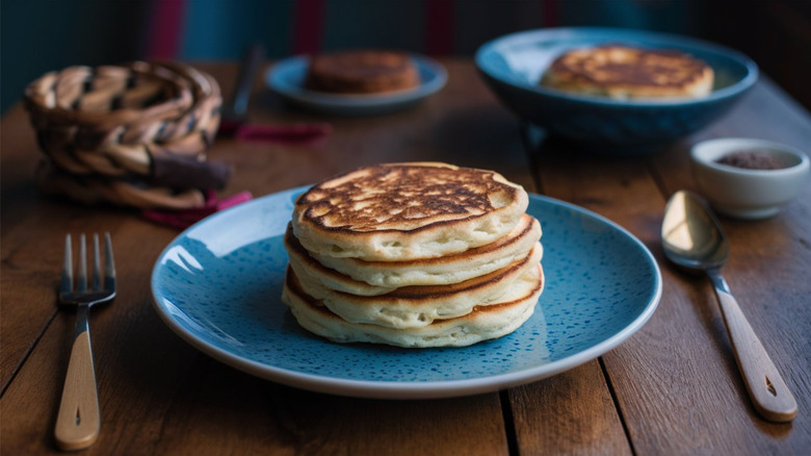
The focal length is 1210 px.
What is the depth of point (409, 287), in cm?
60.7
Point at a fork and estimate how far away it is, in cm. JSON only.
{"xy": [81, 352], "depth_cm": 62.2}
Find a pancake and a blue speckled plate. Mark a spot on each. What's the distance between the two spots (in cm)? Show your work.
Pancake: at (429, 333), depth ≈ 60.6 cm
Blue speckled plate: at (277, 350), depth ≈ 60.9 cm
Offset across the image ≈ 7.7 cm
Depth offset = 60.9 - 60.6 = 0.3 cm
Total distance = √(offset across the image² + depth offset²) = √(7.7² + 0.3²) = 7.7 cm
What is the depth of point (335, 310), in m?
0.614
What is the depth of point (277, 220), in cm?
75.2
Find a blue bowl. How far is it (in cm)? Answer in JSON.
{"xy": [604, 112], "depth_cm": 89.7}
